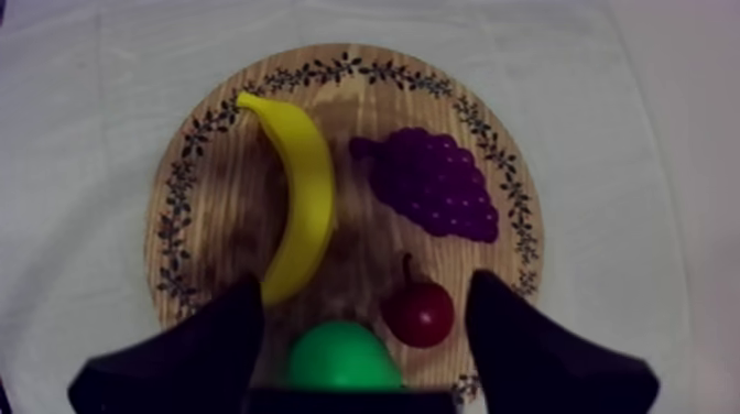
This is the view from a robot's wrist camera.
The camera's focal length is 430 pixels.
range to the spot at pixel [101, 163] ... 26.2 centimeters.
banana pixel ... [303, 198]
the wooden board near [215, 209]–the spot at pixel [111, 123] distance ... 10.7 centimeters.
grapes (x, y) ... [428, 182]
